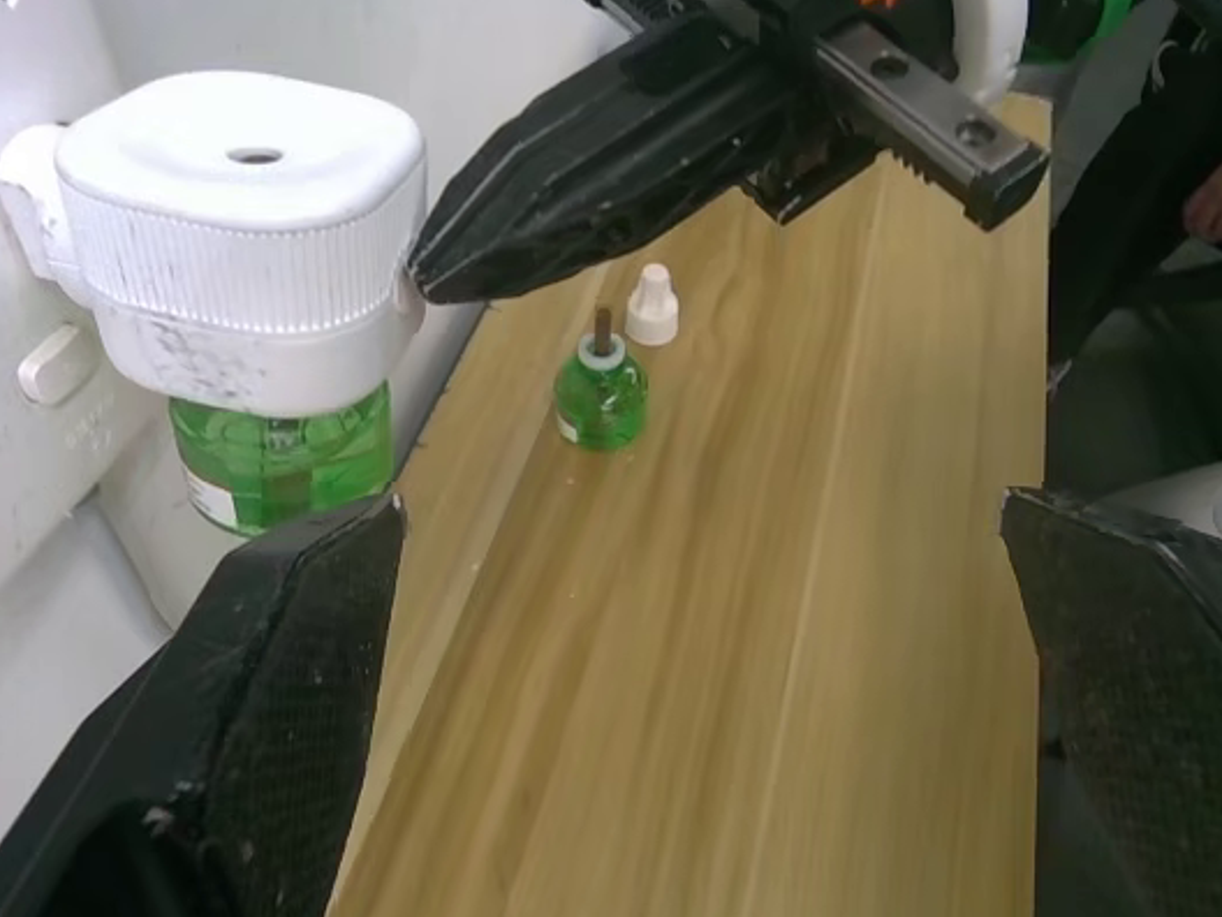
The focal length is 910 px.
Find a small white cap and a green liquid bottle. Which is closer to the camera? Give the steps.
Small white cap: at (651, 306), depth ≈ 43.2 cm
Green liquid bottle: at (281, 455), depth ≈ 16.7 cm
Depths: 16.7 < 43.2
Answer: green liquid bottle
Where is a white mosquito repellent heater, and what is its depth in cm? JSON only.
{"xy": [239, 202], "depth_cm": 12.9}
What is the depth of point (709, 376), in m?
0.454
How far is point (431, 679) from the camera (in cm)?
36.0
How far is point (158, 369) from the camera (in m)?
0.147
